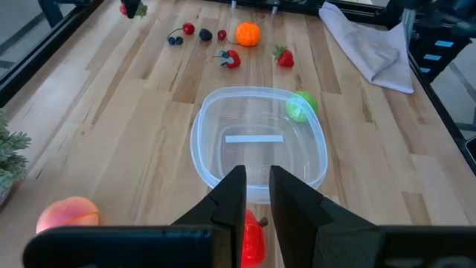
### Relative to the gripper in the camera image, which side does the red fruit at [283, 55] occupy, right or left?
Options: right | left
right

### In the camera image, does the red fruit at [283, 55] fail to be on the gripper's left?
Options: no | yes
yes

